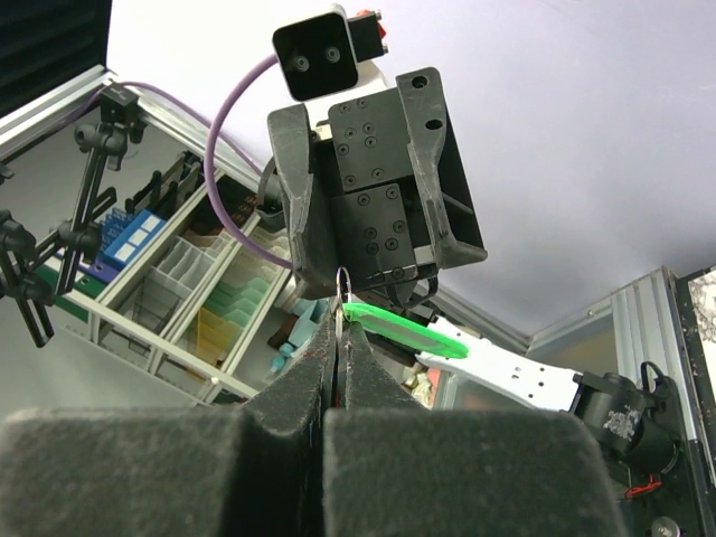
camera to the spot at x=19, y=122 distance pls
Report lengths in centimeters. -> 60
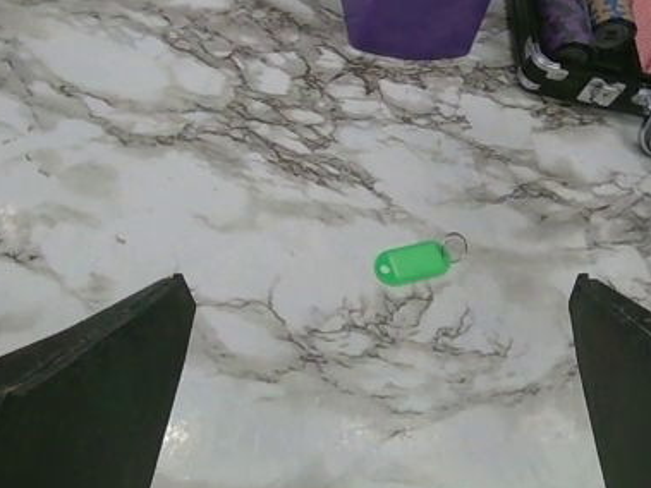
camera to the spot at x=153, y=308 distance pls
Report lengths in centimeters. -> 13
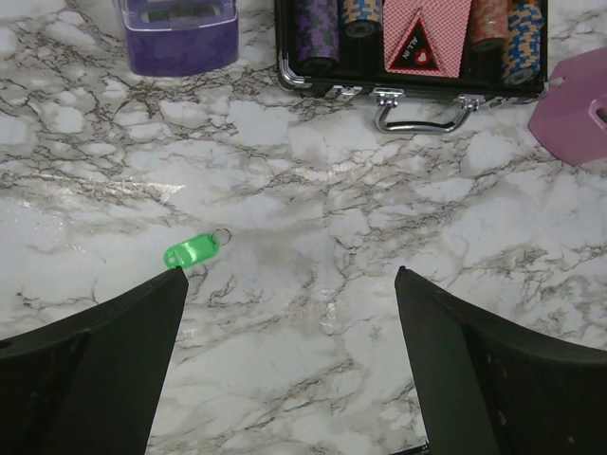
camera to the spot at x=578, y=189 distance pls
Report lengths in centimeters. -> 47
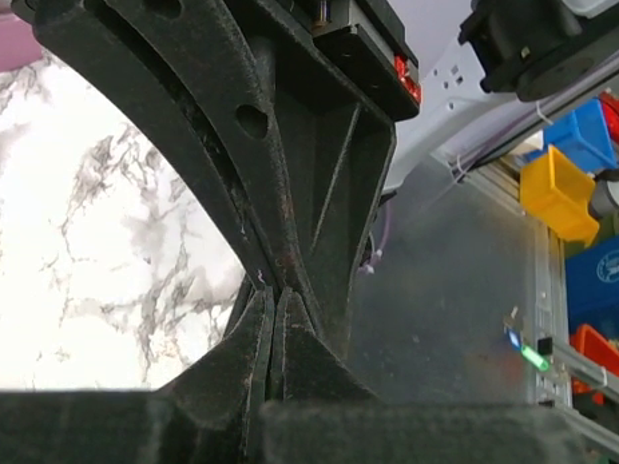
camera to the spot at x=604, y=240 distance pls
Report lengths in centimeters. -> 252
